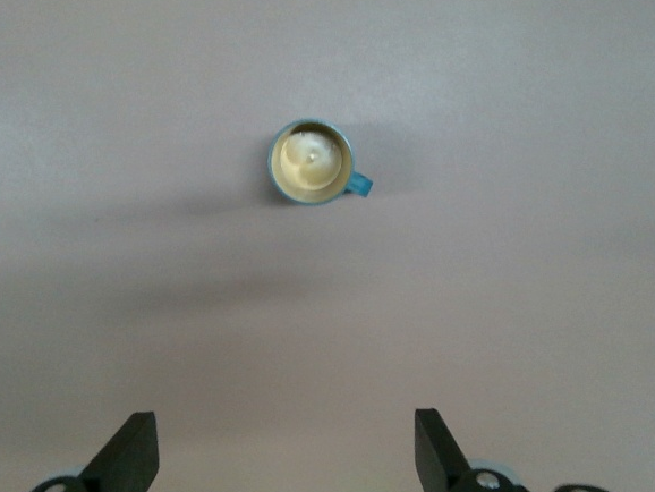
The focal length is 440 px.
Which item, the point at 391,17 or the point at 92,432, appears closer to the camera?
the point at 391,17

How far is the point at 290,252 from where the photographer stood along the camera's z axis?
1.753 ft

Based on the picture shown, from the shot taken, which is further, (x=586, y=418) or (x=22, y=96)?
(x=586, y=418)

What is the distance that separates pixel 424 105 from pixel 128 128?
337 mm

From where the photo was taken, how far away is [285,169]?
508mm

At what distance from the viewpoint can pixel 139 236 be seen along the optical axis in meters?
0.526

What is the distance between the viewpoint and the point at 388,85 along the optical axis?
493 mm

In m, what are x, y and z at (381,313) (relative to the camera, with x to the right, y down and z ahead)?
(0.068, 0.086, 0.555)

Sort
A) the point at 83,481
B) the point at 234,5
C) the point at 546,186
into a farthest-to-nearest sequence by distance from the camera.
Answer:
1. the point at 546,186
2. the point at 234,5
3. the point at 83,481

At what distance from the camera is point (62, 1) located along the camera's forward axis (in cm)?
46.4

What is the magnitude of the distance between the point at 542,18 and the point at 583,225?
23.9 centimetres

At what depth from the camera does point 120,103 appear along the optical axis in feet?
1.607

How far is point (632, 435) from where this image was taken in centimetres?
60.5

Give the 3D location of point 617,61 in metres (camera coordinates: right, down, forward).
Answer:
(0.319, -0.203, 0.492)

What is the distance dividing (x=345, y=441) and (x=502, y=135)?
442 mm

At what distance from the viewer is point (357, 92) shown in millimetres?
493

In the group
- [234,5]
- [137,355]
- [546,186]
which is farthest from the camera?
[137,355]

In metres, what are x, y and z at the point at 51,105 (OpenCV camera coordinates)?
(-0.312, -0.158, 0.488)

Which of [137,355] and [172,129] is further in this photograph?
[137,355]

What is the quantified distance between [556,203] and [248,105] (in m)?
0.379

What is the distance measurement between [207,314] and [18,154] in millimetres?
288

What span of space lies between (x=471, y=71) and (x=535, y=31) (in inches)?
3.06

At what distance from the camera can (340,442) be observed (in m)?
0.597
